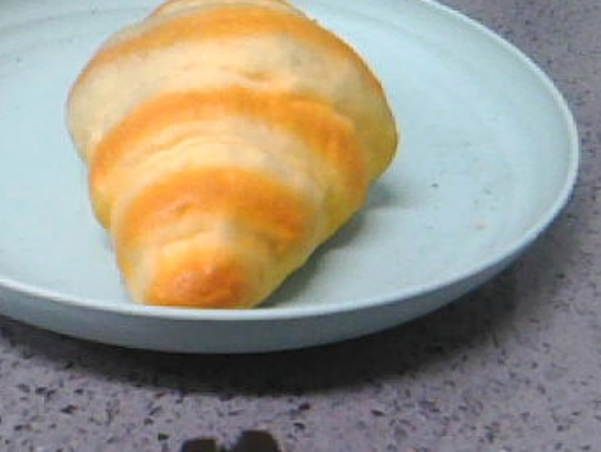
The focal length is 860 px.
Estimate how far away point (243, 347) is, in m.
0.18
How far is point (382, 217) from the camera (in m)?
0.23
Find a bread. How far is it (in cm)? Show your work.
Location: (232, 131)
Edge pixels: (113, 240), (328, 32)
Span in pixels = √((328 - 113)² + (240 - 32)²) = 299 px
Physical span ≈ 7.2 cm
Depth = focal length · physical span / span in pixels = 860 · 7.2 / 299 = 20.7 cm
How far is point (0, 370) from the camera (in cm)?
18.1
